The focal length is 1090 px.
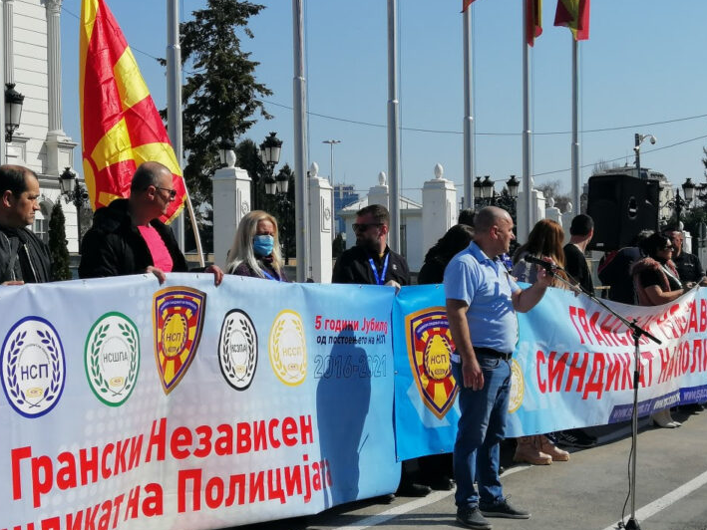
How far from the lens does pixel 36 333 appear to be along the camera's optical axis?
491 cm

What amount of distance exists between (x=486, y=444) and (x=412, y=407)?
0.78 metres

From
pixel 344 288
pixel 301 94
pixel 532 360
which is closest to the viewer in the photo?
pixel 344 288

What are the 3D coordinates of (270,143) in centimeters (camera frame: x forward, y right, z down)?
(2801, -212, -311)

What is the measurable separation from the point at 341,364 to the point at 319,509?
0.92 meters

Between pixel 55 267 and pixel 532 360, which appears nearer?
pixel 532 360

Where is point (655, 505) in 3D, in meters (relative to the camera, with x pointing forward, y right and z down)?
(7.26, 2.00, 1.59)

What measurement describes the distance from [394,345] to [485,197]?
31.4m

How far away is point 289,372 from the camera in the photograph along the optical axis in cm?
654

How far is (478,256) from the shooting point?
22.1 feet

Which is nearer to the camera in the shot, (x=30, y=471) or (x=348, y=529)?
(x=30, y=471)

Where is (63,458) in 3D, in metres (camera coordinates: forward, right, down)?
(5.00, -1.33, 0.89)

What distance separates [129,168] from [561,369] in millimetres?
3976

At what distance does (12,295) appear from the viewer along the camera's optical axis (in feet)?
15.8

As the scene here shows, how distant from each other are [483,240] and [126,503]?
8.81ft

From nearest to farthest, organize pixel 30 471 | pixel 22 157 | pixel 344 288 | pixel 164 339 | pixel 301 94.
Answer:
pixel 30 471, pixel 164 339, pixel 344 288, pixel 301 94, pixel 22 157

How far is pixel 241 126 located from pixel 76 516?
2081 inches

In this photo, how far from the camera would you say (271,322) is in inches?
255

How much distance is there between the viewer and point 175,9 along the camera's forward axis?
13739 millimetres

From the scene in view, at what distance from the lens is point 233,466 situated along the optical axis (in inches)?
239

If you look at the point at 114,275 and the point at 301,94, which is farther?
the point at 301,94

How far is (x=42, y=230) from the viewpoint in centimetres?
4667

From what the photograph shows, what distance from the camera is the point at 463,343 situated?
21.2ft
